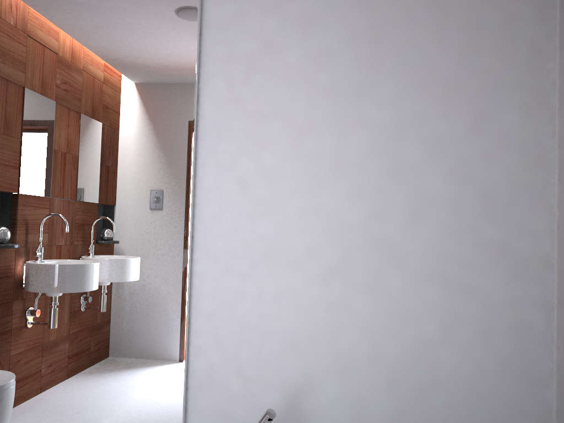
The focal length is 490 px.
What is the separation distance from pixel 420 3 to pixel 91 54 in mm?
1023

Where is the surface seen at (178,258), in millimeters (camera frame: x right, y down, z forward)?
(-314, 142, 1475)

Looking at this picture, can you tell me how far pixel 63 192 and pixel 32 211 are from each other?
118 millimetres

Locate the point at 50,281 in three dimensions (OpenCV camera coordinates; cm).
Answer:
(-72, 22, 152)

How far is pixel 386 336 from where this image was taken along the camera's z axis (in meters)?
1.41

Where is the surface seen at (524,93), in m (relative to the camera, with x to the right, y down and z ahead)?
(0.69, -0.34, 1.40)

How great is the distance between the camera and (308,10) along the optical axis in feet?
4.86

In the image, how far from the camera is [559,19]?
1.39 meters

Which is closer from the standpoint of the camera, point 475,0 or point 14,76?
point 475,0

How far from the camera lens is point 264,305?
1459 millimetres

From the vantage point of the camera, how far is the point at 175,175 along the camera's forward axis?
1488 millimetres

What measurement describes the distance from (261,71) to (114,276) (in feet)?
2.54

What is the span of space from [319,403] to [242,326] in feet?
1.04

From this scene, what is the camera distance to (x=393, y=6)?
1453 millimetres

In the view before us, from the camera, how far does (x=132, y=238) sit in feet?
4.90

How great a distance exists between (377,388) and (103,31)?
137cm

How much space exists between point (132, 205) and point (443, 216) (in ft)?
3.05

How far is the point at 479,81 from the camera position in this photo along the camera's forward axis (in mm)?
1414

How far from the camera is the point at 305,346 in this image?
1440 millimetres
